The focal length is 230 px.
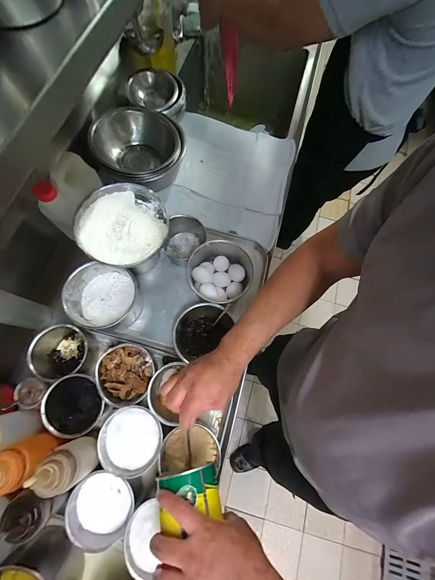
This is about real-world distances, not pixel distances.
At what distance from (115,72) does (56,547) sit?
1.171 meters

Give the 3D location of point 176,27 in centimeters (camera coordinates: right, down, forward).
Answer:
(-15.4, -97.5, 86.1)

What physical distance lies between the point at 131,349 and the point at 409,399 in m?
0.467

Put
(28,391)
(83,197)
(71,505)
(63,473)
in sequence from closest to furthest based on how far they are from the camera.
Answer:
1. (63,473)
2. (71,505)
3. (28,391)
4. (83,197)

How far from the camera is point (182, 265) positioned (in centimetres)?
66.0

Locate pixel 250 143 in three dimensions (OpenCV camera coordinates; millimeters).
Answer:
(111, -488, 774)

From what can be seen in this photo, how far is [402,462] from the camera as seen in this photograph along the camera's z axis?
0.205 metres

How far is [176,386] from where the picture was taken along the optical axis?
0.355m

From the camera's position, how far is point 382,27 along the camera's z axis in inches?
19.27

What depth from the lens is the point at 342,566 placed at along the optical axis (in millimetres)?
1132

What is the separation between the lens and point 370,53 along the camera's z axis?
53.0 centimetres

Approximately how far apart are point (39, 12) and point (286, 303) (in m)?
0.493

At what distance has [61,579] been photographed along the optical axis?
416 millimetres

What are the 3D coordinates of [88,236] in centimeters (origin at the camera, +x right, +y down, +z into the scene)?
(-29.3, -12.1, 52.7)

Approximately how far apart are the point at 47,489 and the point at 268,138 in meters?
1.022

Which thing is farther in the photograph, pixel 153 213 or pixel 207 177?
pixel 207 177

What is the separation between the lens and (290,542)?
1.108 meters

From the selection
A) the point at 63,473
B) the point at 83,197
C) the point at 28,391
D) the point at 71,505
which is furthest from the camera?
the point at 83,197

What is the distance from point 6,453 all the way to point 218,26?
47.70 inches

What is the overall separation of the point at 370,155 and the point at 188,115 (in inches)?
24.36

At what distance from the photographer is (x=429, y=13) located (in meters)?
0.473

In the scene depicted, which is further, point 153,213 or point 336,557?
point 336,557

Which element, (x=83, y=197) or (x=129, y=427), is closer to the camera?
(x=129, y=427)
